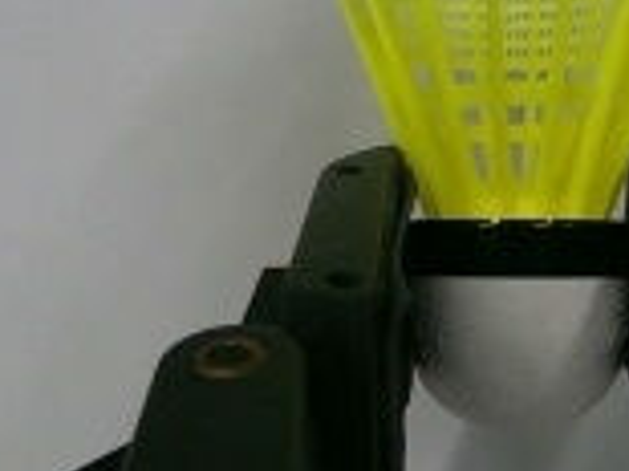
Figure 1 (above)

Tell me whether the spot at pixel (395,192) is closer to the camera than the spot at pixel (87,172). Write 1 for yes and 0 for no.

1

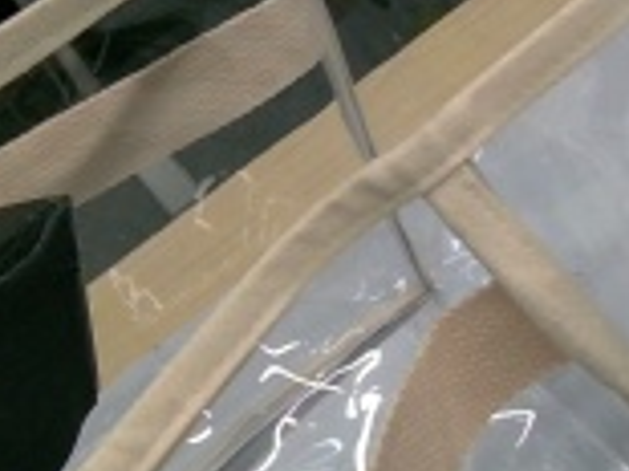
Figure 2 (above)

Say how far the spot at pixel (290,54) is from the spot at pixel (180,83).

1.2 inches

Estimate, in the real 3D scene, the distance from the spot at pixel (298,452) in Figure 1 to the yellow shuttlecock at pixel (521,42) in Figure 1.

1.6 inches

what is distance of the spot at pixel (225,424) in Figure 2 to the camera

14.8 inches

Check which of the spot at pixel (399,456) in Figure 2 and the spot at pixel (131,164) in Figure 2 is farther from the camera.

the spot at pixel (131,164) in Figure 2

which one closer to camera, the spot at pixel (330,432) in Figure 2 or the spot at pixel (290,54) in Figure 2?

the spot at pixel (290,54) in Figure 2

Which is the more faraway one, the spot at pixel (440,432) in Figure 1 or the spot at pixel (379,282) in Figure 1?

the spot at pixel (440,432) in Figure 1

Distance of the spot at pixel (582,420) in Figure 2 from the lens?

12.3 inches

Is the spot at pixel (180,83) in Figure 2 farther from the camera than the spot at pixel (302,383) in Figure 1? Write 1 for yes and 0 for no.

1

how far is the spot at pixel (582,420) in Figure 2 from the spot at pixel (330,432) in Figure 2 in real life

3.9 inches

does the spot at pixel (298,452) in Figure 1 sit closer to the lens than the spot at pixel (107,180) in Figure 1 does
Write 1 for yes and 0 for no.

1

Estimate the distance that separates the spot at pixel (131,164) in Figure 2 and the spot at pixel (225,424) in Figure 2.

5.9 inches

